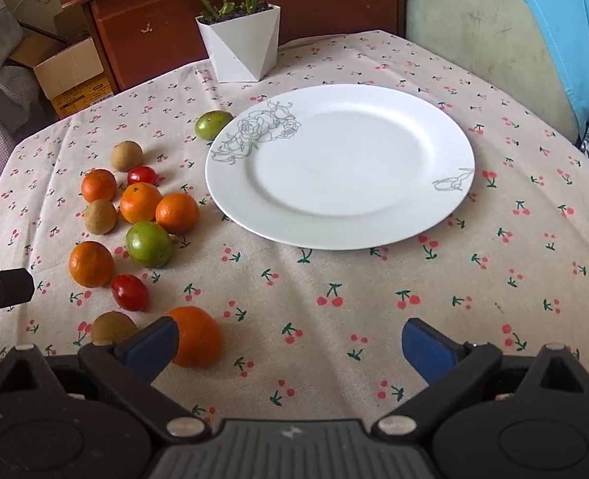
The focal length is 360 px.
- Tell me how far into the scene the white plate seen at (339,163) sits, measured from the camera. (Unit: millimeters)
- 267 mm
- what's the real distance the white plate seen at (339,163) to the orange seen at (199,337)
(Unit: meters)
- 0.166 m
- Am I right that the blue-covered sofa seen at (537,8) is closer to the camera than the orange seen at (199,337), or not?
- no
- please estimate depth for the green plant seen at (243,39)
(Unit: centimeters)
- 35.2 cm
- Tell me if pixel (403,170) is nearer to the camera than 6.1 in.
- no
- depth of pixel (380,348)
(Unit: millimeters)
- 176 mm
